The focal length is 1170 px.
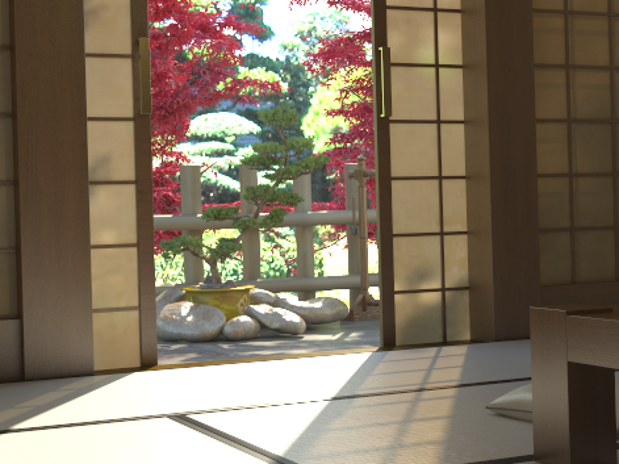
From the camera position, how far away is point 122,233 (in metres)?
4.59

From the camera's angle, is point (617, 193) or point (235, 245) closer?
point (617, 193)

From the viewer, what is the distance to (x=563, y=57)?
5387mm

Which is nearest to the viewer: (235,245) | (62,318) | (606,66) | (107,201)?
(62,318)

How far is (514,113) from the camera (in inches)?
203

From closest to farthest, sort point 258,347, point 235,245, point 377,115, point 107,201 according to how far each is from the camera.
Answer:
point 107,201 < point 377,115 < point 258,347 < point 235,245

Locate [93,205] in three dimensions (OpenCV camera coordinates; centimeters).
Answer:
(-84, -10, 453)

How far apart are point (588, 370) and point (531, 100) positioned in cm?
279

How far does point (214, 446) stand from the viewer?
2.92 metres

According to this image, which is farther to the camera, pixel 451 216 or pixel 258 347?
pixel 258 347

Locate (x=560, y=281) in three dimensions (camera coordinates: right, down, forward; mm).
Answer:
(1147, 228, 5378)

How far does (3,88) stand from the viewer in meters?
4.27

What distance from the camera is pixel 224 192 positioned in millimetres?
11338

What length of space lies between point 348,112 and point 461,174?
4.54 metres

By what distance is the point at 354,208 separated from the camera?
7552 mm

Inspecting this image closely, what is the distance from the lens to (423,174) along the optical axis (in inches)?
204

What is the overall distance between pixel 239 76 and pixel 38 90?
23.7ft

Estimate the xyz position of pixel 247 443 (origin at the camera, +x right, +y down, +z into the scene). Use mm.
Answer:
(-156, 534, 2948)

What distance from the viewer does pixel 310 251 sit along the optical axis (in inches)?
307

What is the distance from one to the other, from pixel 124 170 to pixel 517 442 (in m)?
2.24

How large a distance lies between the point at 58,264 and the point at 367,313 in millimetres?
3484

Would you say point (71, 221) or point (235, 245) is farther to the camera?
point (235, 245)

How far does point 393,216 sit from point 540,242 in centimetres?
72
